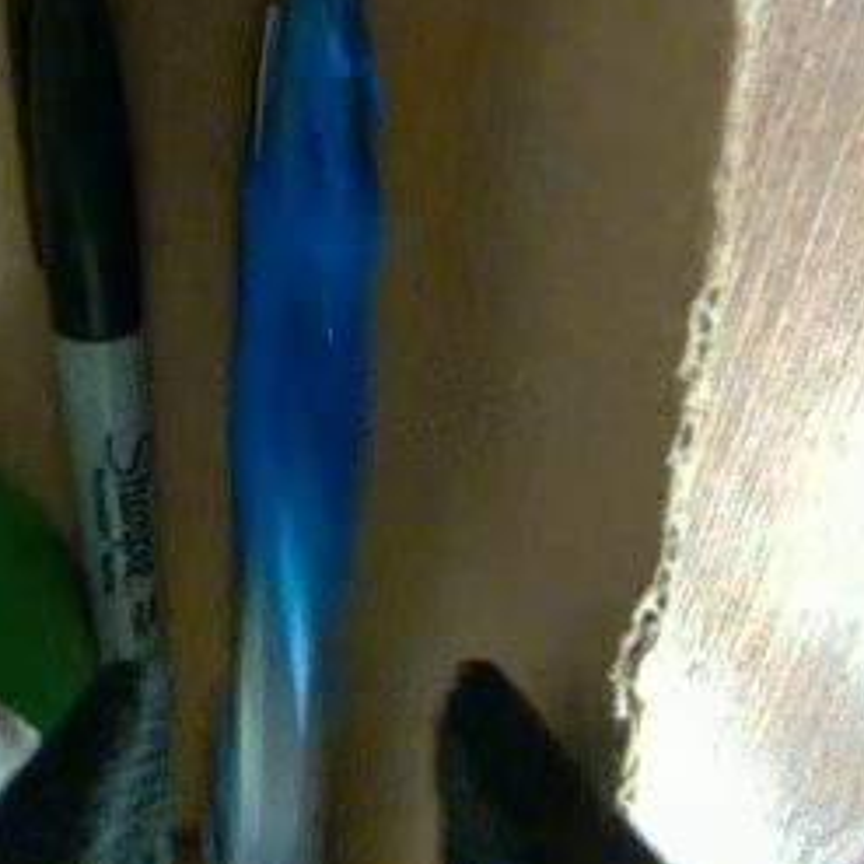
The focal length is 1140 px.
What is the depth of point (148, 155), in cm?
15.7
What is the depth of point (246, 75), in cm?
15.5
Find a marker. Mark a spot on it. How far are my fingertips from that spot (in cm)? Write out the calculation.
Where the fingertips would meet: at (313, 719), depth ≈ 9.5 cm
Marker: at (61, 22), depth ≈ 14.2 cm
Forward = object depth − fingertip depth = 14.2 − 9.5 = 4.7 cm
Right of the fingertips ≈ -3.2 cm
Down from the fingertips ≈ -7.0 cm
Straight-line distance = √(forward² + right² + down²) = √(4.7² + (-3.2)² + (-7.0)²) = 9.0 cm
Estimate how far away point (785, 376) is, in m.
0.198
